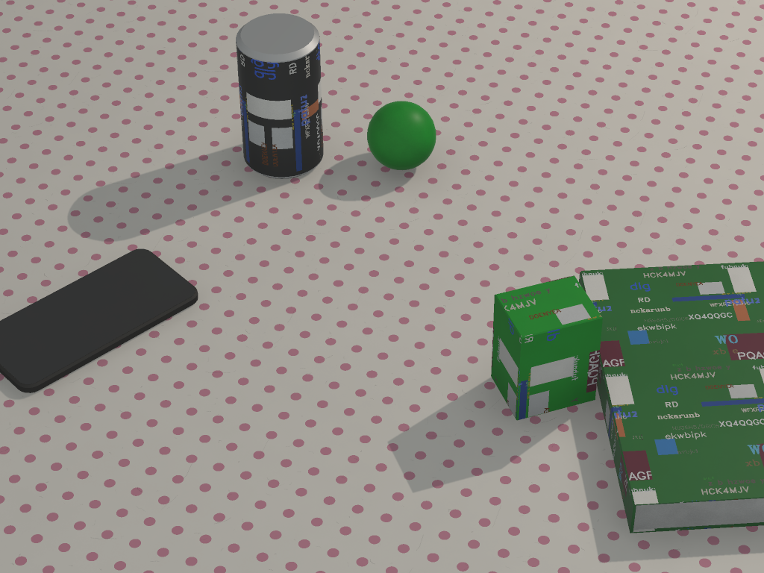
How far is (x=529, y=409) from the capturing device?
134.9 cm

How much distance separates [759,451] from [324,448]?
29.7 centimetres

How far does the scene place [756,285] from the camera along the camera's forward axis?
141.8cm

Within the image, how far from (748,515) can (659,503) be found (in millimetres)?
65

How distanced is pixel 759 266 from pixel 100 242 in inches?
20.03

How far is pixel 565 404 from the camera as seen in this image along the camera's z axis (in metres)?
1.359

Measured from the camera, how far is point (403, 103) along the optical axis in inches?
60.93

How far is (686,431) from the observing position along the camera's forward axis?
4.280 ft

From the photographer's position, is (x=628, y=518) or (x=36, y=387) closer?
(x=628, y=518)

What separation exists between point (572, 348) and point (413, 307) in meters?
0.163

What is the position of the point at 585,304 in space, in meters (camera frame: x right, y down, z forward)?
(0.141, 0.012, 1.325)

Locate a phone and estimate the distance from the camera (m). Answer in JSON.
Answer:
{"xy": [89, 318], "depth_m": 1.425}

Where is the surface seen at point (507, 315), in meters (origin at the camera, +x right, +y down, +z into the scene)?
(0.086, 0.020, 1.317)

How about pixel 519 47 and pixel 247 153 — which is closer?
pixel 247 153

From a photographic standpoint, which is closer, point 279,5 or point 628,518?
point 628,518

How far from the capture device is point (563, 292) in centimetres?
133.4

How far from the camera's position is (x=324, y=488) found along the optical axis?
130.5 centimetres

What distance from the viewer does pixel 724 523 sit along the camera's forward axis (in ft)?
4.186

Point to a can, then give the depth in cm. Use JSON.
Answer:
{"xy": [280, 95], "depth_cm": 150.5}
